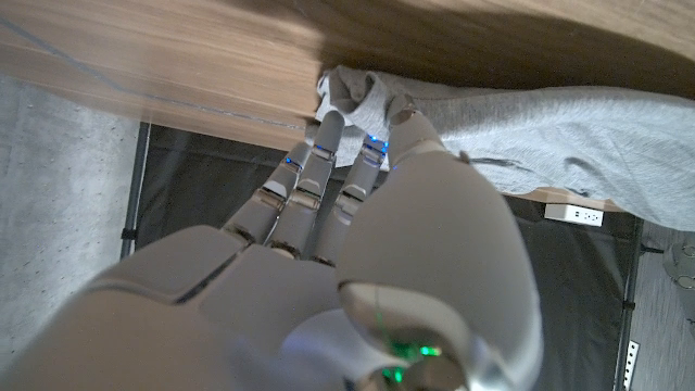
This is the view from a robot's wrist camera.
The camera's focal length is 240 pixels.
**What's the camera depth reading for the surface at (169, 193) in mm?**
About 627 mm

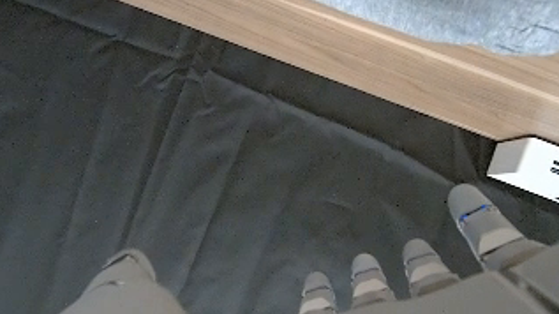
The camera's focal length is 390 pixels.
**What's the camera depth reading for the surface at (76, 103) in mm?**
About 553 mm

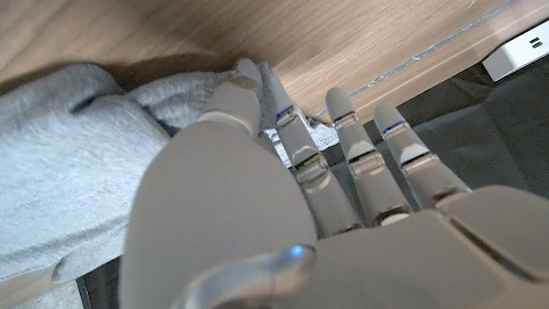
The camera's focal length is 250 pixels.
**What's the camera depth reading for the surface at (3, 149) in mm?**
About 109 mm

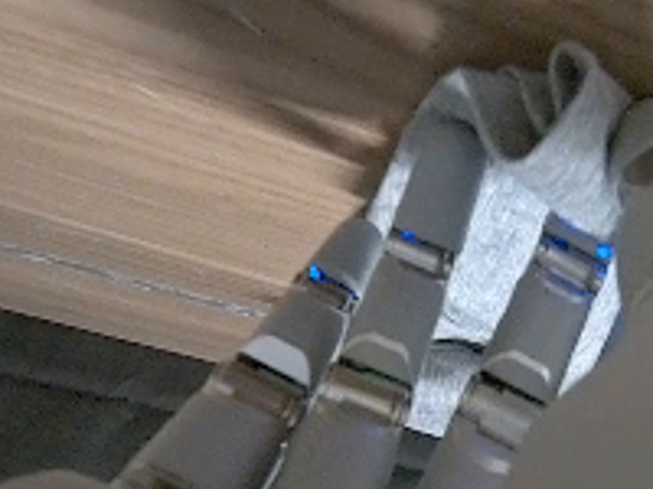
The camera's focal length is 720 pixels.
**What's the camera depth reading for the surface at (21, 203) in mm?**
About 338 mm

